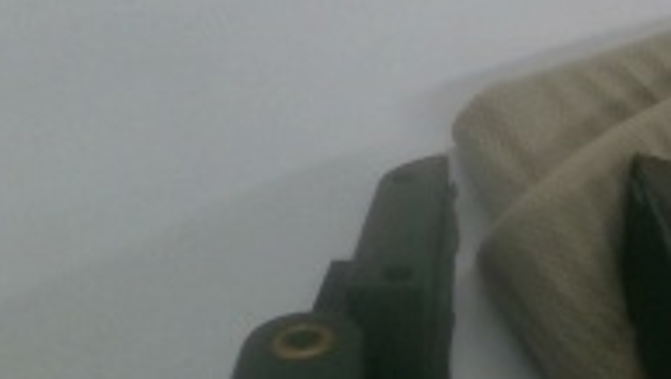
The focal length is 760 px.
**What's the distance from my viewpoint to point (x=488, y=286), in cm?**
roughly 9.4 centimetres

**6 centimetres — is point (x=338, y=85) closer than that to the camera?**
no

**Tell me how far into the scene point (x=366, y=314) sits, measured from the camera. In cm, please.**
roughly 7.3 centimetres

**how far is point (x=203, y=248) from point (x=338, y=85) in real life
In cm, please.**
roughly 3.4 centimetres

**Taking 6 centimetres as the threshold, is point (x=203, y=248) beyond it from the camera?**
yes

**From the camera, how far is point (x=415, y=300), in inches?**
roughly 2.8 inches

